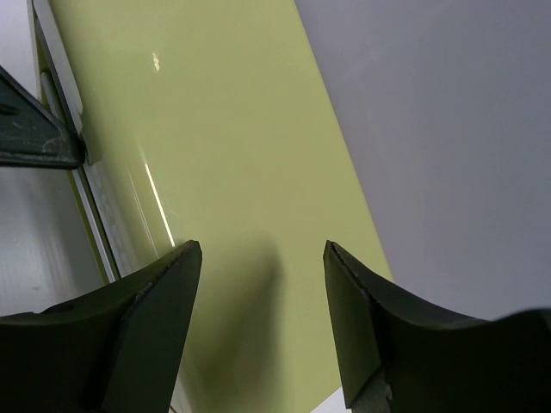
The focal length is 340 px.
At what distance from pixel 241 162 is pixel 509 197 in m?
0.28

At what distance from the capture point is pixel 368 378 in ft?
0.27

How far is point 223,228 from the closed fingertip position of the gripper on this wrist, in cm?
2.4

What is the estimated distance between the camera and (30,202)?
0.29 metres

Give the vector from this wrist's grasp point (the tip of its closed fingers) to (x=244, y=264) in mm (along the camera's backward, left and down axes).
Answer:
(-14, 9, 9)

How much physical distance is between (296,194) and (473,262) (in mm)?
277

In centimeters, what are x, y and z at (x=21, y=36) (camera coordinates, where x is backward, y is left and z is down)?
(-31.6, 24.0, -16.6)

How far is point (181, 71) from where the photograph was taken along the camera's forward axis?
0.542 feet

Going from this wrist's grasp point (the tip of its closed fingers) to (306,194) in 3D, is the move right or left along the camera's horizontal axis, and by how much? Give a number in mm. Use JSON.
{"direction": "right", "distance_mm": 23}

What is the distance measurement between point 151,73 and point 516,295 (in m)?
0.38

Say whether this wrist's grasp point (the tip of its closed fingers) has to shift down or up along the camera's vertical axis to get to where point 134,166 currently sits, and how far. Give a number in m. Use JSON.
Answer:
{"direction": "up", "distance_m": 0.036}

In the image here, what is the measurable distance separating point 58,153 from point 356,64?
37.3cm

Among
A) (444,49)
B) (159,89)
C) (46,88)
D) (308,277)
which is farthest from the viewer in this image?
(444,49)

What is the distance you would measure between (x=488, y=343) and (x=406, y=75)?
396 millimetres

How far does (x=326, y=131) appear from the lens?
0.21 m

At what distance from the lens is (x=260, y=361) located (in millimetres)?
159

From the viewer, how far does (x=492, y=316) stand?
35.8cm

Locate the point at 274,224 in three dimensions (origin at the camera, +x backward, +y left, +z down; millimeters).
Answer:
(-176, 1, 7)

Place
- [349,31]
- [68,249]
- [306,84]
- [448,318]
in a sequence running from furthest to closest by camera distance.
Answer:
1. [349,31]
2. [68,249]
3. [306,84]
4. [448,318]

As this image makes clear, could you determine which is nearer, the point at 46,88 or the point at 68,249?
the point at 46,88

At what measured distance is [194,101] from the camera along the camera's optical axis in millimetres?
166

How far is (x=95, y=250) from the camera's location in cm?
29.6

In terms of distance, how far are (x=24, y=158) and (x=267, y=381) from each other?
0.15 meters

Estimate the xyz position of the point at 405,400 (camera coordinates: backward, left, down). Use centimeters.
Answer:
(-6.5, -2.6, 3.7)

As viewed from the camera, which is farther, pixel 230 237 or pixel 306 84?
pixel 306 84

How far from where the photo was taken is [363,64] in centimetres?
42.1
